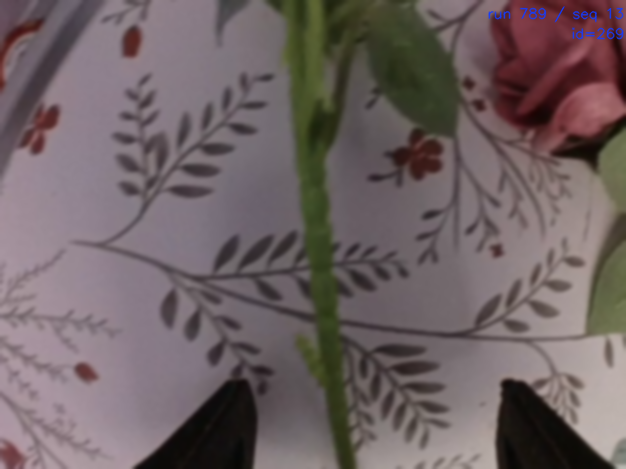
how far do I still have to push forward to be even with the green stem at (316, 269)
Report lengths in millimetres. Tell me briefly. Roughly 23 millimetres.
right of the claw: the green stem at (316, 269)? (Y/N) N
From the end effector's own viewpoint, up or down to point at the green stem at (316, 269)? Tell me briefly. Up in the wrist-cam view.
